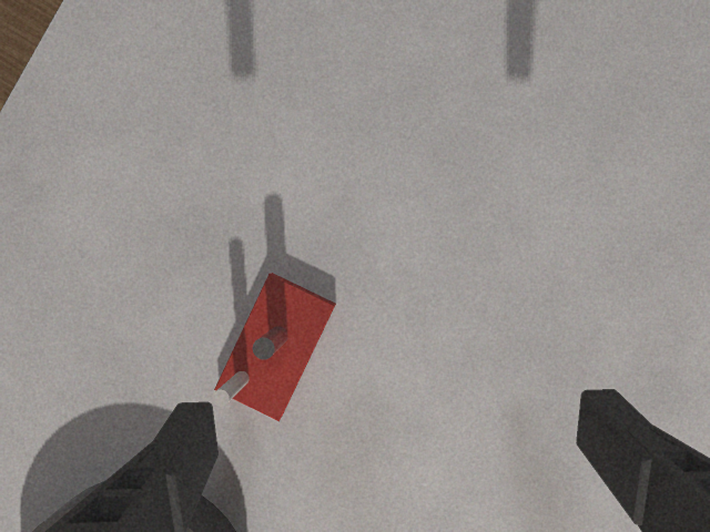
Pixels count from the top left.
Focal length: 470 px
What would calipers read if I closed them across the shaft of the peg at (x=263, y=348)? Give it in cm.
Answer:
About 1 cm.
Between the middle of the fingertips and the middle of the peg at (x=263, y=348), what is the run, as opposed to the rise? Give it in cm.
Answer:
About 5 cm.
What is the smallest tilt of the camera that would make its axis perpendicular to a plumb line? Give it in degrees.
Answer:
About 87°.
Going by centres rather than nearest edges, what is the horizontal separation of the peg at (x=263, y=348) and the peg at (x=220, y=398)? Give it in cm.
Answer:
About 3 cm.
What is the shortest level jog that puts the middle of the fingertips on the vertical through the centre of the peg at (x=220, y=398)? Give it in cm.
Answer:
About 7 cm.
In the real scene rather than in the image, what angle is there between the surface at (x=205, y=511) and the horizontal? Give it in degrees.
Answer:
About 90°.
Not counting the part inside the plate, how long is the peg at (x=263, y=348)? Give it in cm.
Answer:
About 3 cm.
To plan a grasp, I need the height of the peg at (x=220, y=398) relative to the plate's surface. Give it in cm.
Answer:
About 3 cm.
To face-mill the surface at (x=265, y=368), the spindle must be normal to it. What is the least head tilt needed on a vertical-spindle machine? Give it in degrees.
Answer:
About 0°.
